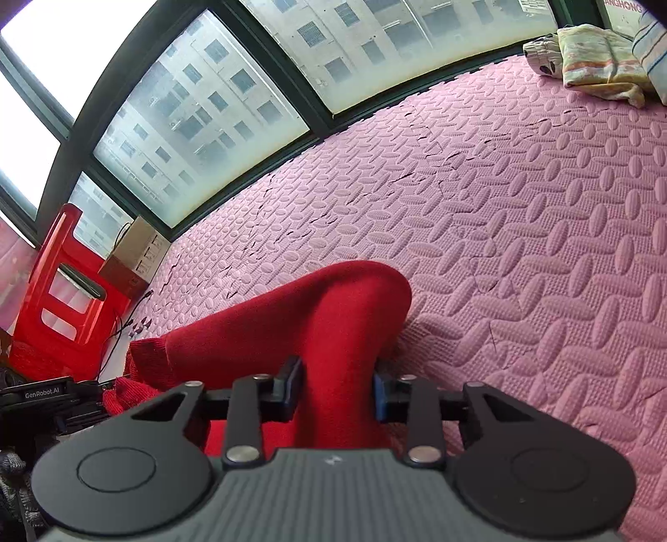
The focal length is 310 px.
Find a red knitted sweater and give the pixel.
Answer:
(334, 308)

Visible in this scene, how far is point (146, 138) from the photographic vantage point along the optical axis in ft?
2.088

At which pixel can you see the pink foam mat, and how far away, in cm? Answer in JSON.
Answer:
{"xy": [521, 217], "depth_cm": 20.0}

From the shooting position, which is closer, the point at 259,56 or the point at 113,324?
the point at 259,56

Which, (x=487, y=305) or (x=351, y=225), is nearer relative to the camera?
(x=487, y=305)

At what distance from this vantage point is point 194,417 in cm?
7.0

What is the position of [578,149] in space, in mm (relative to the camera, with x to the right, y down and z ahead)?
(225, -127, 195)

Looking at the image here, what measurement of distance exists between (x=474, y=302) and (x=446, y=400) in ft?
0.390

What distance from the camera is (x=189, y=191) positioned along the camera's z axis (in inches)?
30.45

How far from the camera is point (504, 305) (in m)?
0.171

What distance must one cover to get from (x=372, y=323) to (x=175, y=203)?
86.7 cm

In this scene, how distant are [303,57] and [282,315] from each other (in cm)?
58.2

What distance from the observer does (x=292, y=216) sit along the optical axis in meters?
0.424

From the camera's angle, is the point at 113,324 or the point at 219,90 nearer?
the point at 219,90

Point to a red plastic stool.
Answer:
(62, 314)

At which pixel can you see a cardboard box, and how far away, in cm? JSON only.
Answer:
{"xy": [137, 258], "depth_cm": 74.0}

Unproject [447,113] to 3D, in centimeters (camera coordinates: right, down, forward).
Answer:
(16.1, -24.5, 36.4)

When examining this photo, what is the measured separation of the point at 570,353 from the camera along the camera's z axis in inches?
5.03

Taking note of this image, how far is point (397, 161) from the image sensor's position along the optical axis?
35.5 cm

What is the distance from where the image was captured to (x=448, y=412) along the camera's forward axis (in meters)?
0.084

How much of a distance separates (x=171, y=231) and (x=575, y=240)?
99.0 centimetres
